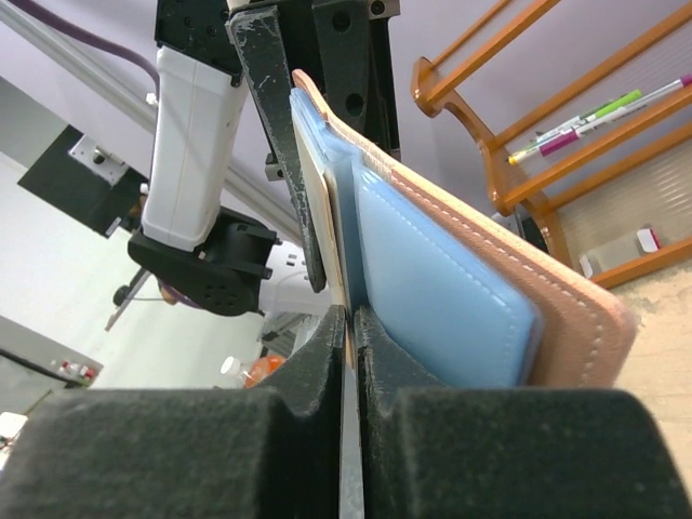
Taking depth into account, the spot at pixel <474, 498> and the spot at pixel <175, 292> are 44 centimetres apart.
The spot at pixel <474, 498> is at a depth of 3 centimetres.
The camera depth at the spot at pixel <252, 418> is 3 centimetres.
As far as I can tell, the spot at pixel <175, 149> is 32 centimetres from the camera.
Looking through the camera, the spot at pixel <383, 184> is about 10 centimetres away.
